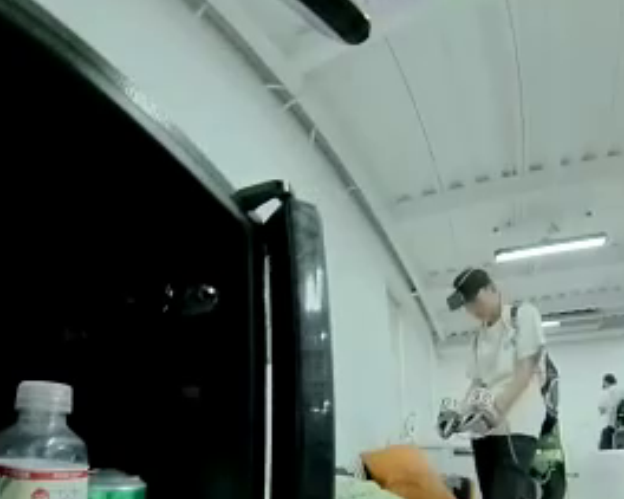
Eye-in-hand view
Input: Say which is nearer to the lens: the bottle seen at column 39, row 485 or the surface at column 360, row 419.
Output: bottle seen at column 39, row 485
Input: Would you say the surface at column 140, row 72 or the surface at column 355, row 171 is farther from the camera?
Output: surface at column 355, row 171
Input: From the camera, how far is the surface at column 459, row 185 in m?
Output: 3.54
Input: What's the depth of the surface at column 452, row 462 in this frame in m?
Output: 2.58
Input: depth of the surface at column 213, row 478
Report lengths in m.
Output: 0.25
Input: depth from camera for the surface at column 325, row 417
Report lengths in m.
Output: 0.29
